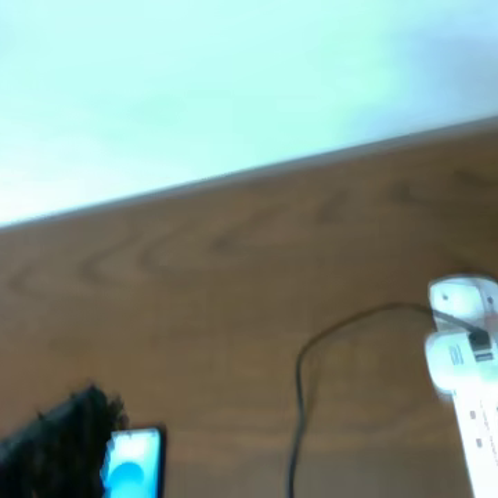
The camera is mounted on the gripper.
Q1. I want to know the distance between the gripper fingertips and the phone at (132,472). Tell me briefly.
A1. It's 44.6cm.

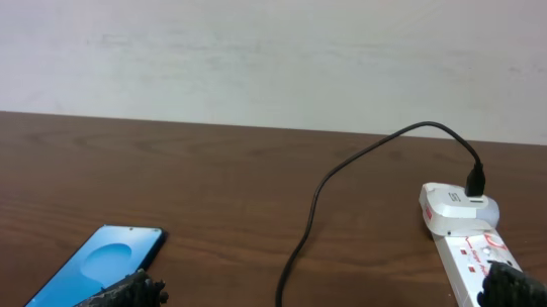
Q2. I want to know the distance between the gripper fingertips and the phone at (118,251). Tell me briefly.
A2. It's 29.9cm.

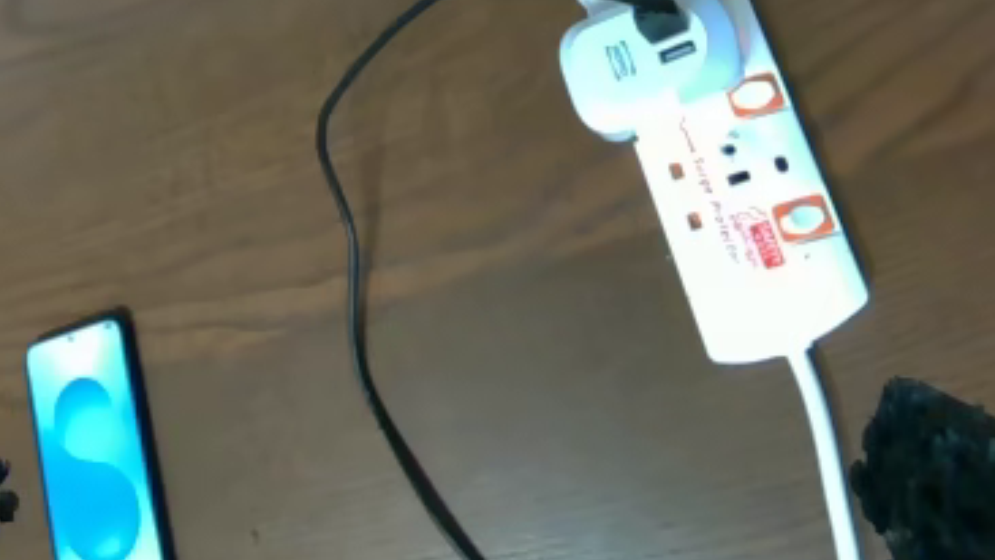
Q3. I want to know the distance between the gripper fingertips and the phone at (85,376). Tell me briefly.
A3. It's 44.3cm.

